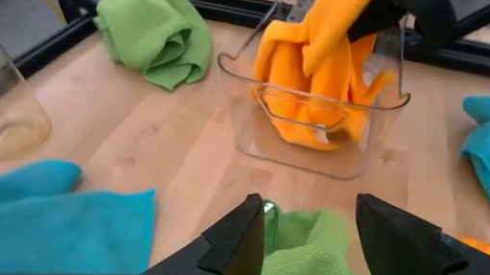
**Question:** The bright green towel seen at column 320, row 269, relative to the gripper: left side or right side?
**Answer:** right

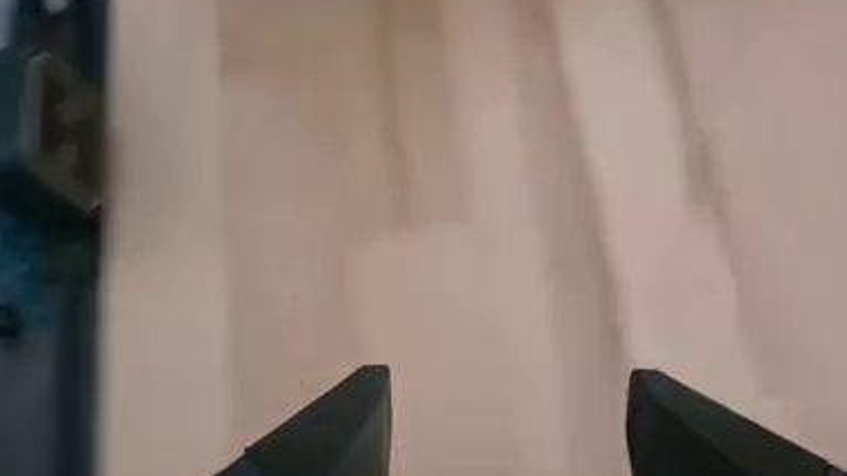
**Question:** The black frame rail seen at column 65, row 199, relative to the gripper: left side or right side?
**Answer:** left

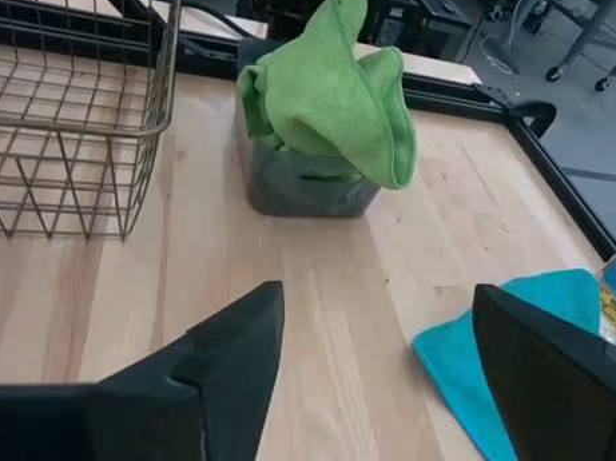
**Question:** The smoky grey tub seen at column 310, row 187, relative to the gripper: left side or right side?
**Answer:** left

